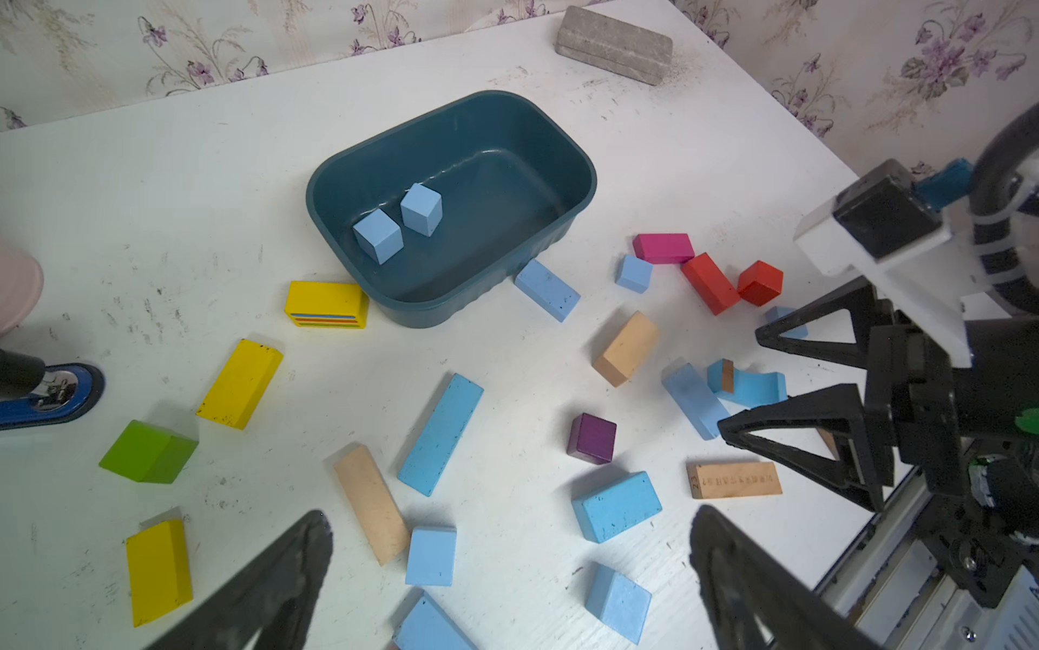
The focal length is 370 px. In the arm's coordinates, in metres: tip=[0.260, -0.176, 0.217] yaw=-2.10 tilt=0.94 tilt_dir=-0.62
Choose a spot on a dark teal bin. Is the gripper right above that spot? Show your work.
Dark teal bin: at (561, 163)
Spot straight below the gripper: (480, 520)
Offset right in the image ~ 0.071 m
Offset up in the image ~ 0.313 m
Image right, in the arm's axes = (cos(yaw), sin(yaw)) = (cos(-2.10), sin(-2.10)) = (-0.505, -0.863)
Image up, in the arm's axes = (-sin(yaw), cos(yaw)) = (0.863, -0.505)
Move = offset right * image right + offset up * image up = 0.071 * (-0.505, -0.863) + 0.313 * (0.863, -0.505) = (0.234, -0.219) m
Goal = tip + move = (0.260, -0.176) + (0.234, -0.219) = (0.494, -0.395) m
Length of the move = sqrt(0.234**2 + (-0.219)**2) = 0.320 m
Lined up (within 0.02 m)? 0.320 >= 0.02, so no
